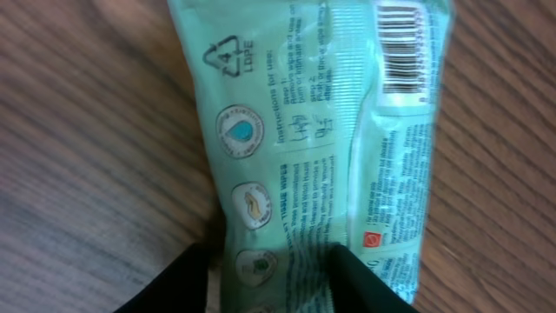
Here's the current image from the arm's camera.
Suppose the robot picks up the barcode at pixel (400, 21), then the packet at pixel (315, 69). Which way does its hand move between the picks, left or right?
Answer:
Left
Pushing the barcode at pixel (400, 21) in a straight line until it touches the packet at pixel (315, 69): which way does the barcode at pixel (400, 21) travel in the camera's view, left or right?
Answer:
Left
